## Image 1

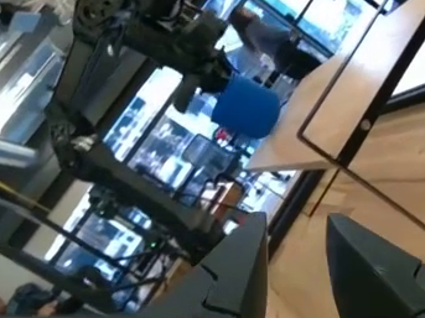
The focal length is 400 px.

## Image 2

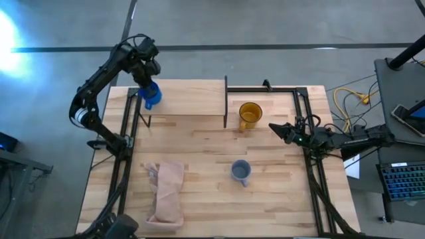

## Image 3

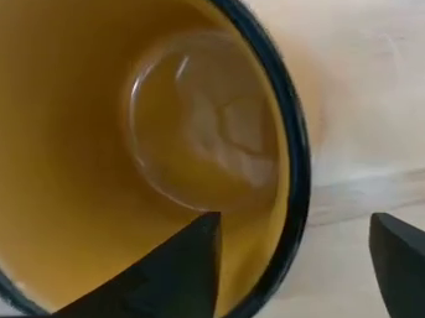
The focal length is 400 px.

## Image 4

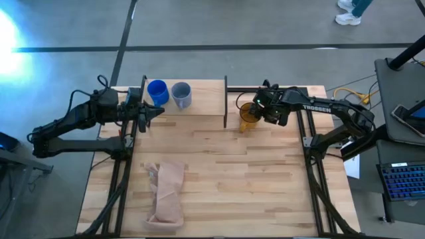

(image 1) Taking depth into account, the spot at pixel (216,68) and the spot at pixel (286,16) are 402cm apart.
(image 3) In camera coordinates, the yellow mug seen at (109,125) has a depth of 19cm.
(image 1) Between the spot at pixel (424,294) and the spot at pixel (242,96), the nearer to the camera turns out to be the spot at pixel (424,294).
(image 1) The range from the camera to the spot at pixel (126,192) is 73cm.
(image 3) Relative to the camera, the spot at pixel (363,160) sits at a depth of 18cm.
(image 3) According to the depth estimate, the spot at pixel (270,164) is 19cm from the camera.
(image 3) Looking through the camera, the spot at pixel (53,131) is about 16cm away.
